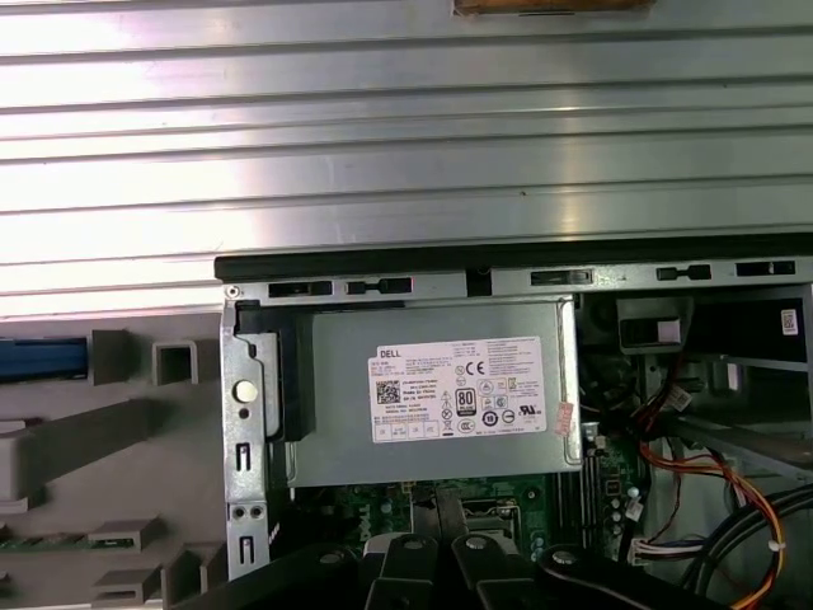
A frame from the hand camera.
Please tell me how long the power supply is. Report lengths in cm. Format: JSON
Answer: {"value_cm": 11.6}
How broad is the power supply? Report lengths in cm. Format: JSON
Answer: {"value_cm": 7.5}
Quick one: the grey holder or the counter slats, which is farther out from the camera? Format: JSON
Answer: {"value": "counter slats"}
